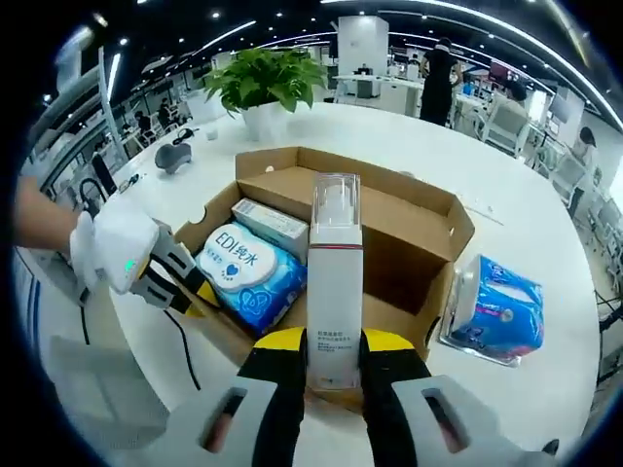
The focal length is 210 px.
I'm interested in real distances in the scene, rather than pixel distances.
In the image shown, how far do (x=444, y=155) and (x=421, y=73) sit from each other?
5162 mm

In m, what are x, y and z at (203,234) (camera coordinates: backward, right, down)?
(-0.236, -0.163, -0.004)

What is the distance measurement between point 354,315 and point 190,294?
186 millimetres

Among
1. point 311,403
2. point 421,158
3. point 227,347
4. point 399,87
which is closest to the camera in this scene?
point 311,403

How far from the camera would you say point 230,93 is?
0.455 metres

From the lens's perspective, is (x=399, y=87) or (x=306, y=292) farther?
(x=399, y=87)

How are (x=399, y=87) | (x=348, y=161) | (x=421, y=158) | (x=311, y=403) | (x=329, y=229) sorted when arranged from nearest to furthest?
(x=329, y=229)
(x=311, y=403)
(x=348, y=161)
(x=421, y=158)
(x=399, y=87)

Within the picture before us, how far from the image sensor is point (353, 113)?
773 mm

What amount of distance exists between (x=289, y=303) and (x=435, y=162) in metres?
0.496

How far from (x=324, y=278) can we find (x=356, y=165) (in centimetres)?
27.1

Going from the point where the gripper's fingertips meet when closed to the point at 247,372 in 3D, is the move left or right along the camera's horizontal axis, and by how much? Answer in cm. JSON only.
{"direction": "left", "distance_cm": 4.2}

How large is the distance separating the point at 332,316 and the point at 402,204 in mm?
232

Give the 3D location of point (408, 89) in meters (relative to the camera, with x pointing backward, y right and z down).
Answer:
(-2.174, 1.135, -2.081)

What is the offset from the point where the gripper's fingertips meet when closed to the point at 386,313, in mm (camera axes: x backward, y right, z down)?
(-96, 59, 34)

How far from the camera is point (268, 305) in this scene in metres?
0.191

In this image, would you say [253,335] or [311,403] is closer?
[311,403]

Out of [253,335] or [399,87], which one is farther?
[399,87]

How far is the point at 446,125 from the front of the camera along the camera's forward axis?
7.161ft

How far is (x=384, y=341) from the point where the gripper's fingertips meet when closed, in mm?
46

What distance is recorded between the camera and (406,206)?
0.280 meters

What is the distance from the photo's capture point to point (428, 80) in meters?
1.672

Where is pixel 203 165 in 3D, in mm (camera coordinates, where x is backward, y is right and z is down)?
(-508, -371, -216)

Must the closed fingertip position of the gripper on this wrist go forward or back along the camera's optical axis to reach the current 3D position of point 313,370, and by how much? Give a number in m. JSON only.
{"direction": "back", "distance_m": 0.036}

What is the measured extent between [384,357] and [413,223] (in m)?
0.186

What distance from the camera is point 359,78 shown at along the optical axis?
2.572 meters

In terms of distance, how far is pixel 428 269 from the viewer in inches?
7.24

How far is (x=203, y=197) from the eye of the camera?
1.299 feet
